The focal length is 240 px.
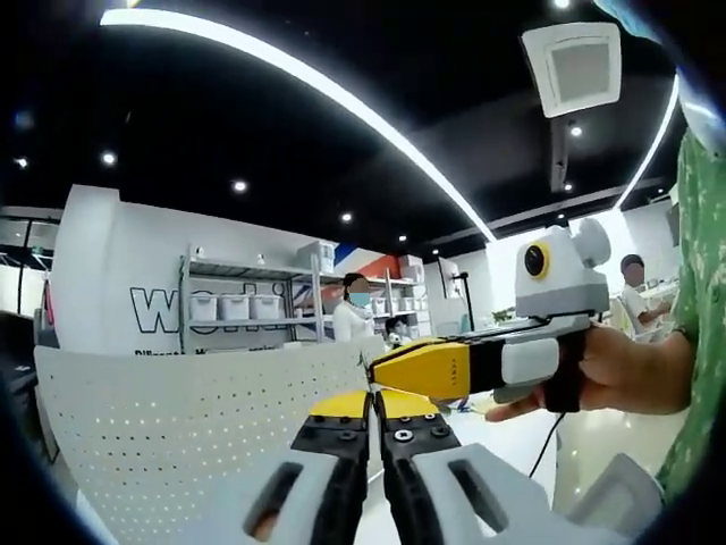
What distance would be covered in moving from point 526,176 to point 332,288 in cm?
362.0

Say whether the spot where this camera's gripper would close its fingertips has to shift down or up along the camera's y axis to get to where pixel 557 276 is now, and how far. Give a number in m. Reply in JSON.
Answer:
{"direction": "up", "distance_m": 0.052}

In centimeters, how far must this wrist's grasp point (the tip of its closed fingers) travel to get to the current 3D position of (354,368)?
38.2

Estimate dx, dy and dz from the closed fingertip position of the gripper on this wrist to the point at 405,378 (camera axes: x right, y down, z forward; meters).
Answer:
(0.020, -0.002, -0.016)

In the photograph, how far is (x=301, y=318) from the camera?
262.6 cm

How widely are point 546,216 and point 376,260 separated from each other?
4.096 metres

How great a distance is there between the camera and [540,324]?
0.421ft

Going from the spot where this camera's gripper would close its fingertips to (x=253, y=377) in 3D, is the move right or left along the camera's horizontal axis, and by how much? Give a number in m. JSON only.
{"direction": "left", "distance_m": 0.172}

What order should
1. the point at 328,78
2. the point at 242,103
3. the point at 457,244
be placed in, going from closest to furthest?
the point at 328,78 < the point at 242,103 < the point at 457,244

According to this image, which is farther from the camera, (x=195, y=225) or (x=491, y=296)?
(x=491, y=296)

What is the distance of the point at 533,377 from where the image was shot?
8.9 centimetres

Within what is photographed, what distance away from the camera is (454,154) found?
2.580 metres

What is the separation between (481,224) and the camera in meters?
4.049

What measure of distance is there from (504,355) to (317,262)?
2843 millimetres

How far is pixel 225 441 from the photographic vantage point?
0.242 m

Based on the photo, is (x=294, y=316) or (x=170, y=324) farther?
(x=294, y=316)

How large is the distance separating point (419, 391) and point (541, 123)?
3.206m

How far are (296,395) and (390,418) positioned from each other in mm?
336

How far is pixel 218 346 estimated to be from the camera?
7.286 feet

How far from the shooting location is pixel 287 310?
3077 millimetres

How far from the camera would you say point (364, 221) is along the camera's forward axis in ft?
13.482

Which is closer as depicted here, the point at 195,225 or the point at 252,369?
the point at 252,369

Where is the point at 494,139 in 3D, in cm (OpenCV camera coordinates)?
(149.8, -166.2, 222.9)

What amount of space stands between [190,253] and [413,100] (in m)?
2.429

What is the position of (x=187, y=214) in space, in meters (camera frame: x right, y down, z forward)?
(-2.164, -0.768, 2.195)

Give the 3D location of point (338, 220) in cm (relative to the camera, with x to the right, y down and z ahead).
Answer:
(-50.3, -96.0, 392.4)

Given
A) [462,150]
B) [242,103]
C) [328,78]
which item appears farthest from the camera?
[462,150]
